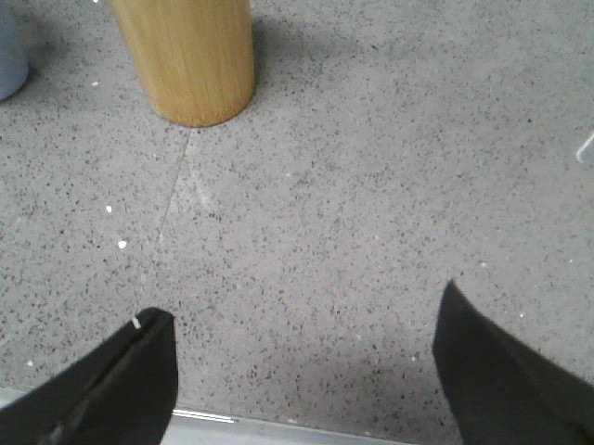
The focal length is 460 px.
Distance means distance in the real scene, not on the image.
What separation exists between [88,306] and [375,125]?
0.220 meters

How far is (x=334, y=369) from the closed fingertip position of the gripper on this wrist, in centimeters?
14.5

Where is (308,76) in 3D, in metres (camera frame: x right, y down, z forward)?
(0.011, -0.102, 0.346)

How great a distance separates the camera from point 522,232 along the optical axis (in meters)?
0.288

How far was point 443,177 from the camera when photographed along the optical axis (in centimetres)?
30.6

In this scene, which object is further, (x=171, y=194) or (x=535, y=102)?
(x=535, y=102)

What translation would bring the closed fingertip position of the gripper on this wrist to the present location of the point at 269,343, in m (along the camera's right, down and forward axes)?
(-0.017, 0.042, 0.139)

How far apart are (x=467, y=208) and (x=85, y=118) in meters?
0.269

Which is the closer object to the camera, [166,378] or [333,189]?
[166,378]

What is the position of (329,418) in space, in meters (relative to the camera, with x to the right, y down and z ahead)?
(0.019, 0.108, 0.239)

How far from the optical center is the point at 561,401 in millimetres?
70

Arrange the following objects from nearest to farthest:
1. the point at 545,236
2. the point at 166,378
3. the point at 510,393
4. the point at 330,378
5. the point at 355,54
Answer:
the point at 510,393
the point at 166,378
the point at 330,378
the point at 545,236
the point at 355,54

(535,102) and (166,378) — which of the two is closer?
(166,378)

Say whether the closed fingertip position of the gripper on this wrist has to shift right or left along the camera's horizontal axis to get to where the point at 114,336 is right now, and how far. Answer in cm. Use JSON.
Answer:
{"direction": "left", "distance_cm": 4.1}

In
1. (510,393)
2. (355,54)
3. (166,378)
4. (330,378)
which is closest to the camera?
(510,393)

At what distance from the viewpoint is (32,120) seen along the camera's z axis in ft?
1.067

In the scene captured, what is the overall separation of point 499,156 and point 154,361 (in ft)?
0.927

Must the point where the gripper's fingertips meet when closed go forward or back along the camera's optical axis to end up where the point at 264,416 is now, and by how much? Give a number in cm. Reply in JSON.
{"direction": "forward", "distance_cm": 12.3}

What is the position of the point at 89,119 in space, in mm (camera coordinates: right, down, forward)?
(-145, -66, 326)

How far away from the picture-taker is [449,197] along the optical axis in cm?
29.9

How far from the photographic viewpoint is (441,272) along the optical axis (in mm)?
276

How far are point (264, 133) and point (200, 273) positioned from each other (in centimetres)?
10.9

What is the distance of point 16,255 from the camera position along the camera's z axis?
279 mm

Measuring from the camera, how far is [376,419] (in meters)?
0.239

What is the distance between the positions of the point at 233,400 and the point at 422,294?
122 mm

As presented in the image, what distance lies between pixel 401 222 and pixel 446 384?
0.189 meters

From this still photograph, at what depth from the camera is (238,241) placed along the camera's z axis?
0.931ft
